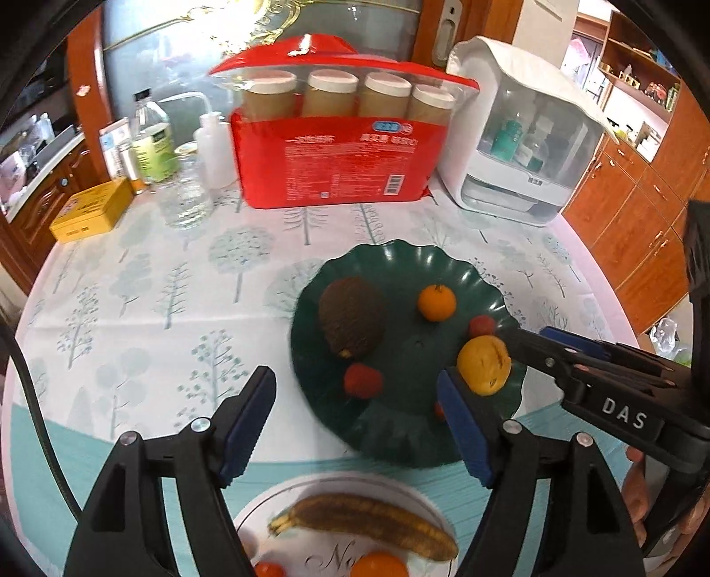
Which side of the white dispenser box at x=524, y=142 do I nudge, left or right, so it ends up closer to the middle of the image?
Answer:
right
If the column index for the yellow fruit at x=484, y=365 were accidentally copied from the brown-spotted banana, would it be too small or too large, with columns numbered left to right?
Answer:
too small
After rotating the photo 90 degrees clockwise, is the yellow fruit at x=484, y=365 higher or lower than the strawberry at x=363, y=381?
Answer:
lower
